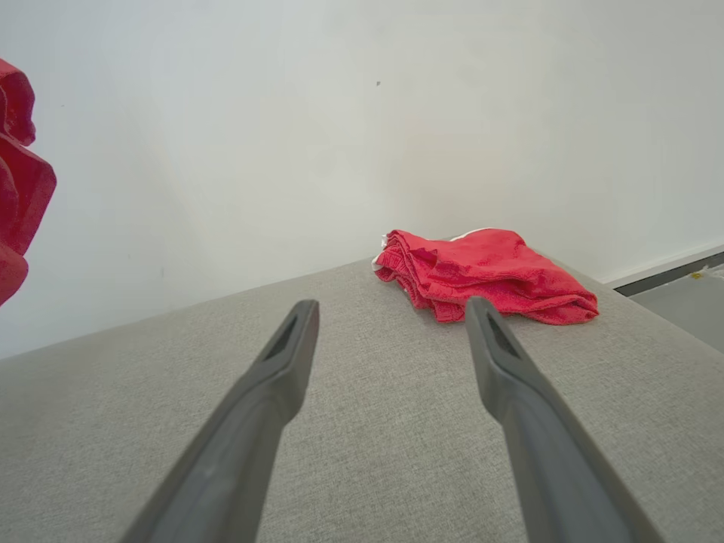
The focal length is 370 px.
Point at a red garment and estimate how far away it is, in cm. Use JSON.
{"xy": [483, 265], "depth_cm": 31.6}
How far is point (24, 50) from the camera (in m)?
0.410
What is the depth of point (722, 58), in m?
0.693
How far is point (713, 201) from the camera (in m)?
0.857
